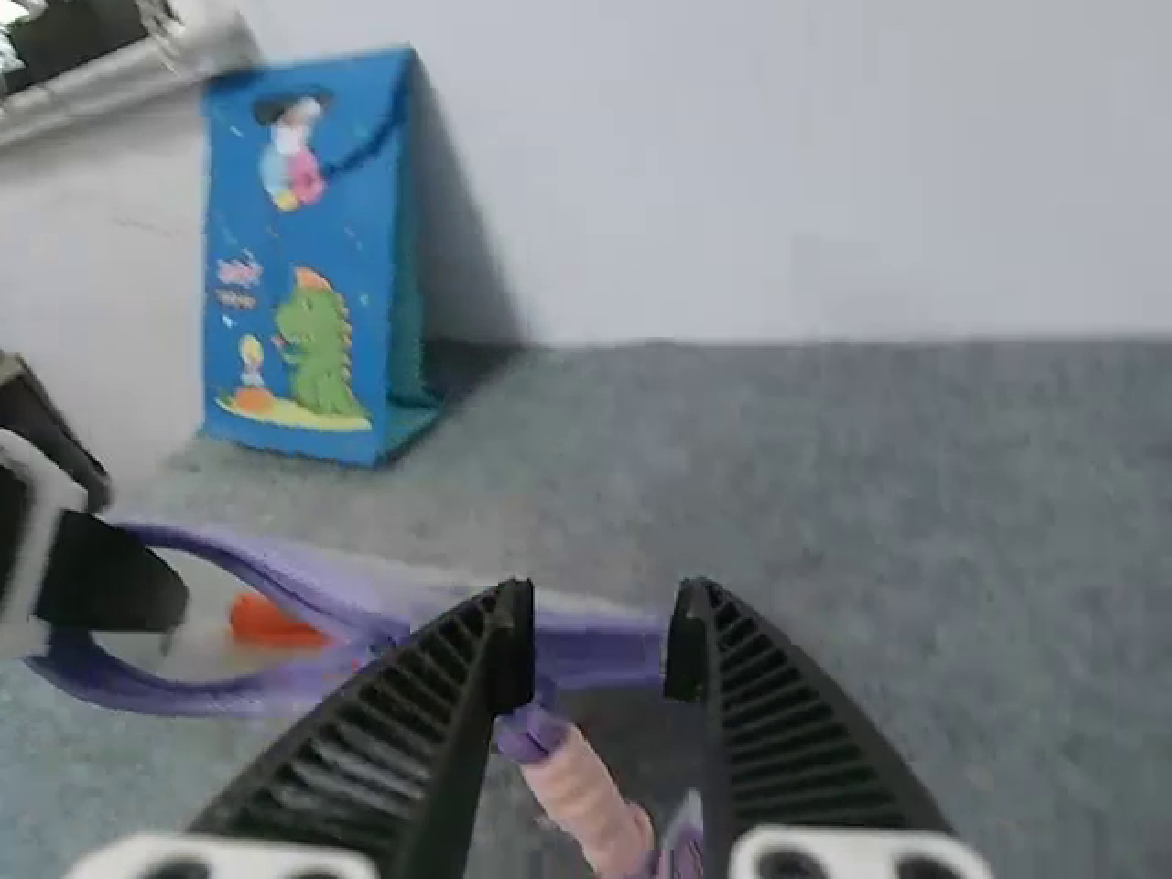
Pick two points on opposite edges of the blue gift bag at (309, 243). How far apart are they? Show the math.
Physical size ≈ 26.0 cm
Opposite edges: (296, 66), (325, 457)
Apparent size = √((325 − 296)² + (457 − 66)²) = 392 px
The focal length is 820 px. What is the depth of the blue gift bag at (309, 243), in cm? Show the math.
Depth = focal length × physical size / apparent size = 820 × 26.0 / 392 = 54.4 cm
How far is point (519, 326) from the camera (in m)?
0.612
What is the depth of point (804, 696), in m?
0.099
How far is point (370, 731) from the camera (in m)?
0.093
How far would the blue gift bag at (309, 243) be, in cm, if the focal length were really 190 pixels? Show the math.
Depth = focal length × physical size / apparent size = 190 × 26.0 / 392 = 12.6 cm
